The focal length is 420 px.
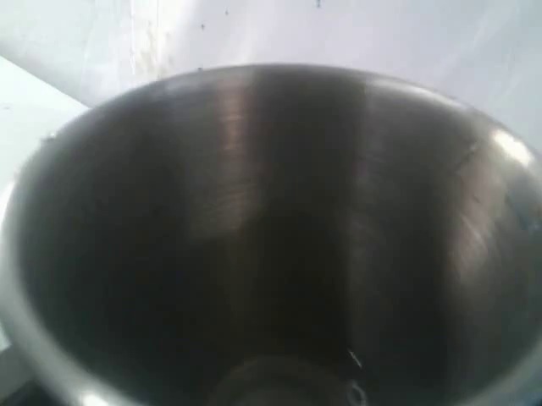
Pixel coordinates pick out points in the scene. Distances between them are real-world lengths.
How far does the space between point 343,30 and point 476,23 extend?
0.134 m

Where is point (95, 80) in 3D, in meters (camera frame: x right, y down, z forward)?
(-0.325, -0.194, 0.783)

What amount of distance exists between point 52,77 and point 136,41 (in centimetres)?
28.6

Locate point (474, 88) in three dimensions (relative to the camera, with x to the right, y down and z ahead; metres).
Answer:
(0.200, -0.095, 0.412)

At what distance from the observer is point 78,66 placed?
2.605 feet

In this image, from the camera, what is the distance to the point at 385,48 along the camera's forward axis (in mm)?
445

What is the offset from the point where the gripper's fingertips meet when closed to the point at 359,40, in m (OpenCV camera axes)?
(0.096, -0.192, 0.338)

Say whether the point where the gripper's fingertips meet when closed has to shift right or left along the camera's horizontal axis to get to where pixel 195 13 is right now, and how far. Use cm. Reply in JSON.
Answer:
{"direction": "left", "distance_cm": 10.6}

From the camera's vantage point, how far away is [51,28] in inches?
31.19

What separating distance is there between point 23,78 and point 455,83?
2.700 feet

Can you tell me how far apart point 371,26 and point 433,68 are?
0.257ft

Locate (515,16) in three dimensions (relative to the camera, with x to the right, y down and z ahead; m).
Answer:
(0.217, -0.150, 0.373)

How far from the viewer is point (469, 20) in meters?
0.392

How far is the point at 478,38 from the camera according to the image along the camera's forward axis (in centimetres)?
39.3

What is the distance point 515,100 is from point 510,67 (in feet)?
0.103

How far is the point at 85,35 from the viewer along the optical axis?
746 millimetres

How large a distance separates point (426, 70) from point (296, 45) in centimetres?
15.7

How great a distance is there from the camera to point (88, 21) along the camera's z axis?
727mm

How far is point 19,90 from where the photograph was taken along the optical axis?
31.94 inches

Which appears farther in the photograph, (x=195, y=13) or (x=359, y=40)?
(x=195, y=13)

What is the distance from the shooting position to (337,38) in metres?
0.472
